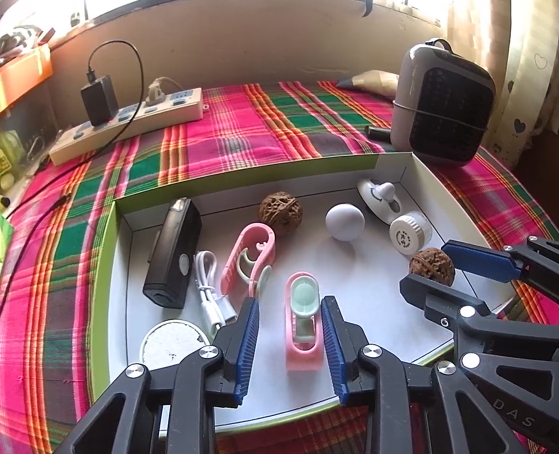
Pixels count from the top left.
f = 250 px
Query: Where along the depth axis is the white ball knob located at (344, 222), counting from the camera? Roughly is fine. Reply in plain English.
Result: The camera is 0.15 m from the white ball knob located at (344, 222).
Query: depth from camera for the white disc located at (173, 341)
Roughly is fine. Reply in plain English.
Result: Approximately 0.09 m.
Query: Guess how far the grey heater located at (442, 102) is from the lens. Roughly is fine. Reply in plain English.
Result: Roughly 0.18 m.
